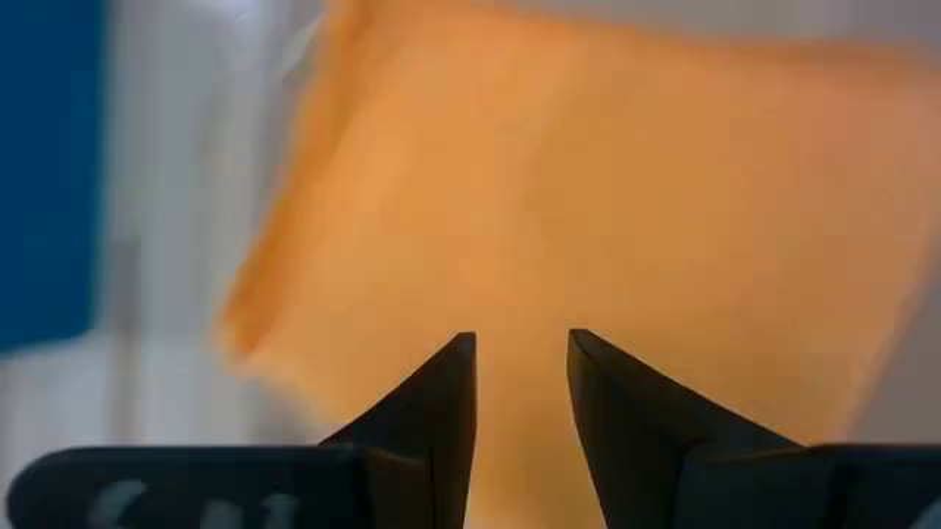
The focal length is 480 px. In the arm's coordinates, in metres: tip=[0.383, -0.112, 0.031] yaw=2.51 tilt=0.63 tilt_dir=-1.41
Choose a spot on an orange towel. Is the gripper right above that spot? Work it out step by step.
Orange towel: at (662, 190)
Spot straight below the gripper: (572, 341)
Error right in the image ≈ 0.028 m
Error up in the image ≈ 0.044 m
Image right, in the arm's axes = (cos(yaw), sin(yaw)) = (cos(2.51), sin(2.51)) = (-0.807, 0.590)
Image up, in the arm's axes = (-sin(yaw), cos(yaw)) = (-0.590, -0.807)
Move = error right × image right + error up × image up = 0.028 × (-0.807, 0.590) + 0.044 × (-0.590, -0.807) = (-0.049, -0.019) m
Goal = tip + move = (0.383, -0.112) + (-0.049, -0.019) = (0.334, -0.131) m
Length of the move = √((-0.049)² + (-0.019)²) = 0.053 m
Lined up (within 0.02 m)? 0.053 ≥ 0.02, so no
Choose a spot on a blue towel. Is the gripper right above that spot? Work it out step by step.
Blue towel: at (50, 28)
Spot straight below the gripper: (572, 341)
Error right in the image ≈ -0.266 m
Error up in the image ≈ 0.159 m
Image right, in the arm's axes = (cos(yaw), sin(yaw)) = (cos(2.51), sin(2.51)) = (-0.807, 0.590)
Image up, in the arm's axes = (-sin(yaw), cos(yaw)) = (-0.590, -0.807)
Move = error right × image right + error up × image up = -0.266 × (-0.807, 0.590) + 0.159 × (-0.590, -0.807) = (0.121, -0.285) m
Goal = tip + move = (0.383, -0.112) + (0.121, -0.285) = (0.504, -0.397) m
Length of the move = √(0.121² + (-0.285)²) = 0.310 m
Lined up (within 0.02 m)? 0.310 ≥ 0.02, so no
